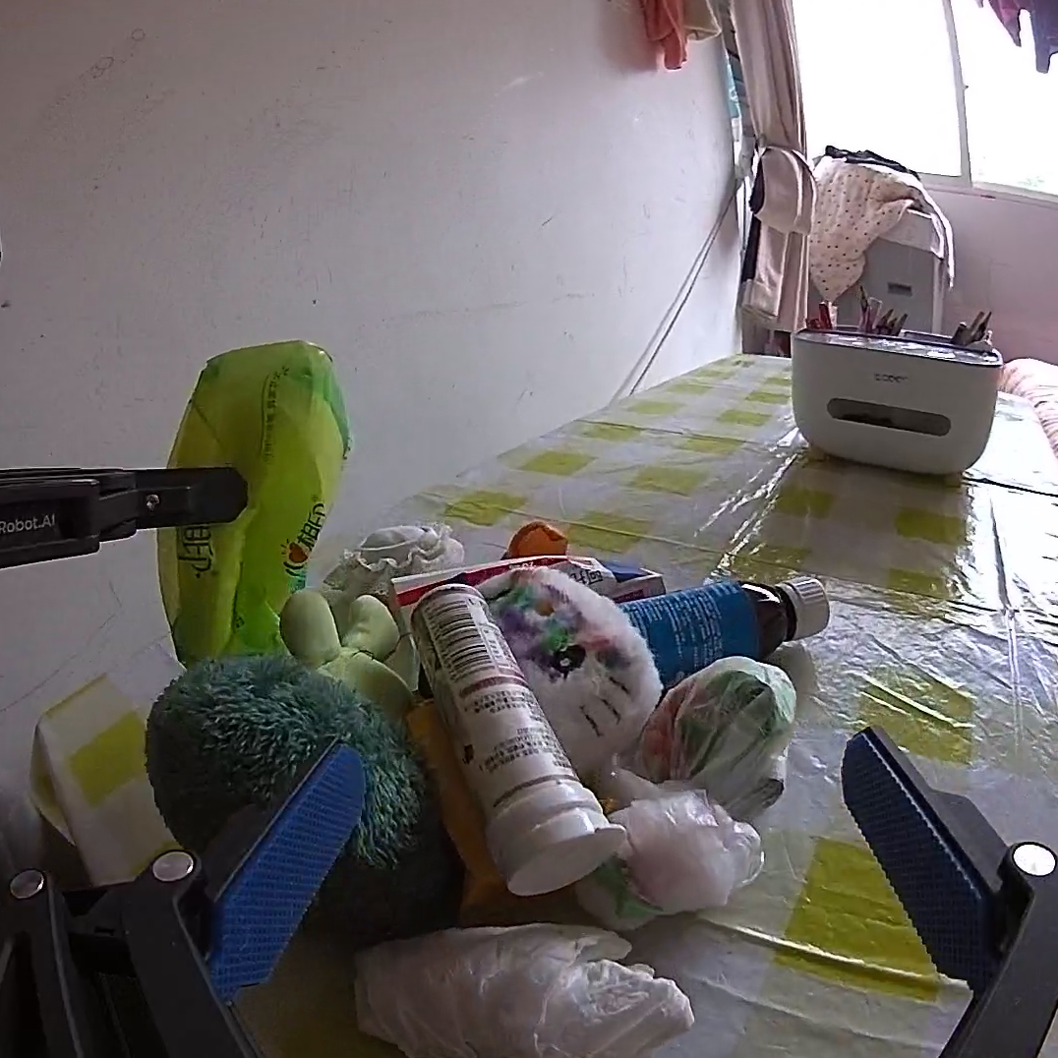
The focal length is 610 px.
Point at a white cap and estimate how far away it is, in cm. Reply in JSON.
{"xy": [807, 596], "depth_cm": 28.3}
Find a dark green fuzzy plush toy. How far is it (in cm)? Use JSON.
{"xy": [239, 725], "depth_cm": 13.1}
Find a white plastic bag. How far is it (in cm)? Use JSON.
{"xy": [687, 853], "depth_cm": 15.3}
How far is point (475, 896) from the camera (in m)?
0.17
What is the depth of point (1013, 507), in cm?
44.3
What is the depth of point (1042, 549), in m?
0.38
